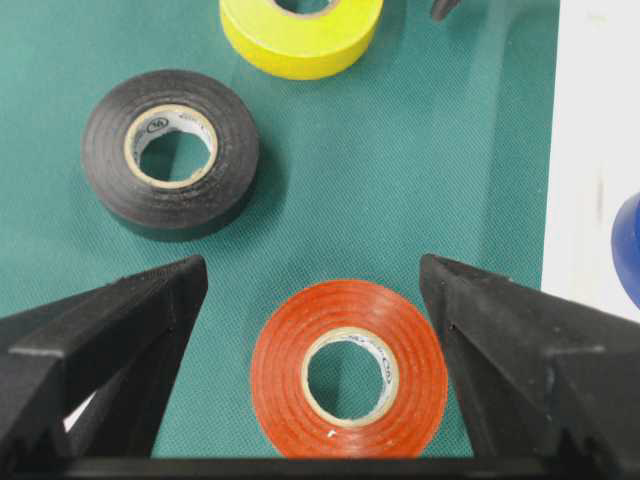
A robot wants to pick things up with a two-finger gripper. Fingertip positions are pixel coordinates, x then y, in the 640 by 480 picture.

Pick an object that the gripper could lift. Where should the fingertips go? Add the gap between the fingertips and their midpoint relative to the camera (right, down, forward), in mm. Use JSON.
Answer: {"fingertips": [[65, 187], [280, 135]], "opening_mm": 90, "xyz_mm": [-58, -36, 269]}

